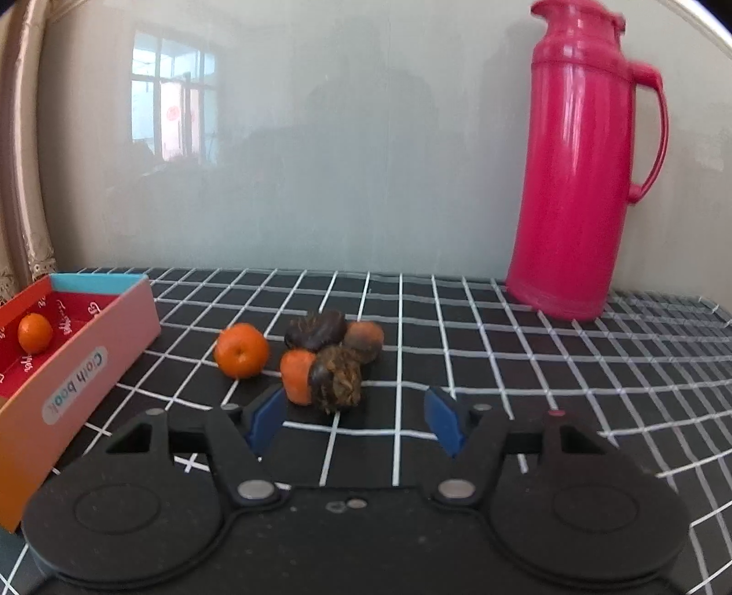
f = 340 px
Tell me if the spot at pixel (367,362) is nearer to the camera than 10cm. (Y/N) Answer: N
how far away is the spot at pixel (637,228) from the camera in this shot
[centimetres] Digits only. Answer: 37.0
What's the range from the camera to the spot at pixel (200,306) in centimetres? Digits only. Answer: 33.0
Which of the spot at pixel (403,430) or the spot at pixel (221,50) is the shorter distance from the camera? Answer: spot at pixel (403,430)
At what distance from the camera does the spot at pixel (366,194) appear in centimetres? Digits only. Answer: 40.2
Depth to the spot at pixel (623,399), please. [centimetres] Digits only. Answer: 20.7
